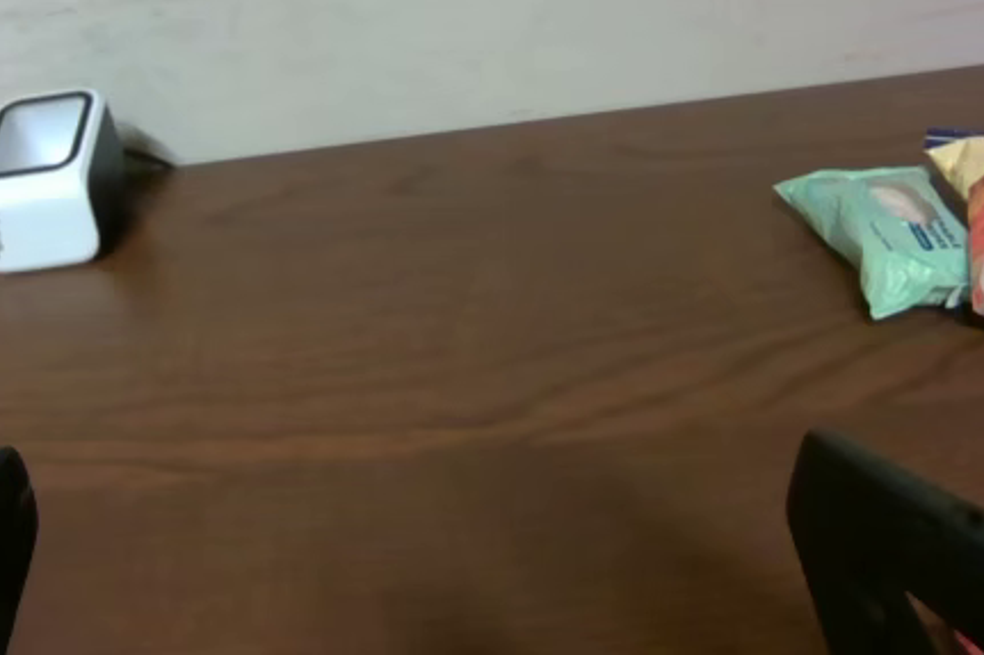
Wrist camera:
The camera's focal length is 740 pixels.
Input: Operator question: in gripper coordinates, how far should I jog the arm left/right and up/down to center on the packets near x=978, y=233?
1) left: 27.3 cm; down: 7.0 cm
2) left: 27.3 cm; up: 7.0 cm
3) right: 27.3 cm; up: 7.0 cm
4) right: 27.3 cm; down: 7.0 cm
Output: 4
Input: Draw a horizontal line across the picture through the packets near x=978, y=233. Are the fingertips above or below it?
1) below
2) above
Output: 1
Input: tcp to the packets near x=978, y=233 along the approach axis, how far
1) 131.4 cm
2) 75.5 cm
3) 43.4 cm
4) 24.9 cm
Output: 4
